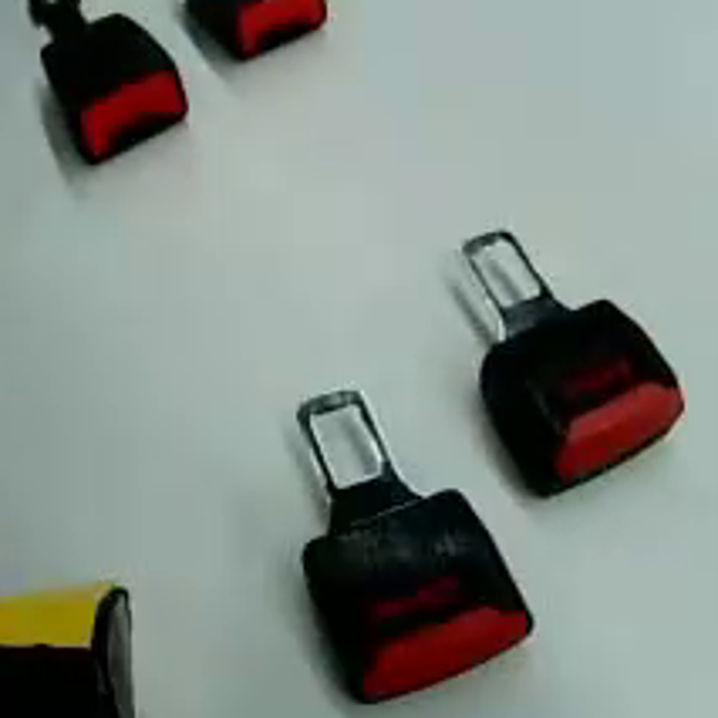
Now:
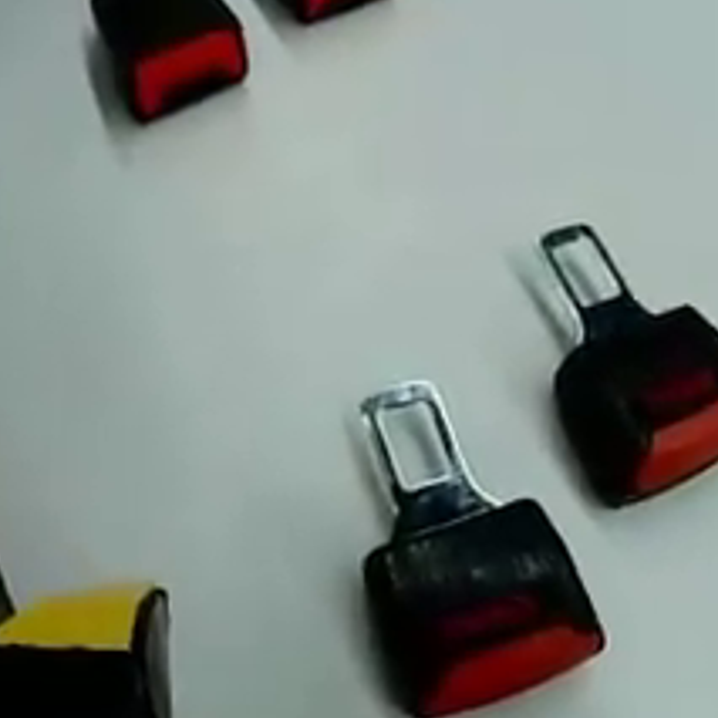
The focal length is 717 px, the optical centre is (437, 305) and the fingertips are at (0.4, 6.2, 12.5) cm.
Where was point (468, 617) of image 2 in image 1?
[397, 601]
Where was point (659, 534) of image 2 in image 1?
[586, 518]
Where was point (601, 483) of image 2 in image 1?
[529, 473]
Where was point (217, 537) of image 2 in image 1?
[175, 538]
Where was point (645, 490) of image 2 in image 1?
[571, 477]
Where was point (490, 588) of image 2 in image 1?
[416, 573]
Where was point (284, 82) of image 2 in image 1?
[224, 117]
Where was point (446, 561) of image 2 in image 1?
[375, 550]
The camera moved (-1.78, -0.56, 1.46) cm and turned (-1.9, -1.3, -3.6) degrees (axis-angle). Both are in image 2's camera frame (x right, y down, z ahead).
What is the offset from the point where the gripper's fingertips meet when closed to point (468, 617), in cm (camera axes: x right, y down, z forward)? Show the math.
Match in image 1: (397, 601)
Lens distortion: too large to triangulate
Depth ~ 16.0 cm
Right of the camera ~ 0.7 cm
Down from the camera ~ 7.5 cm
From the fingertips = (right, down, depth) - fingertips = (0.7, 7.5, 16.0) - (0.4, 6.2, 12.5) = (0.3, 1.3, 3.5) cm
If I closed now, would that point be between the fingertips? no
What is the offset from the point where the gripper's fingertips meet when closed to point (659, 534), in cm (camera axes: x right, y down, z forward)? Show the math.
Match in image 1: (586, 518)
Lens distortion: too large to triangulate
Depth ~ 20.0 cm
Right of the camera ~ 6.6 cm
Down from the camera ~ 6.9 cm
From the fingertips = (right, down, depth) - fingertips = (6.6, 6.9, 20.0) - (0.4, 6.2, 12.5) = (6.2, 0.7, 7.5) cm
If I closed now, would that point be between the fingertips? no
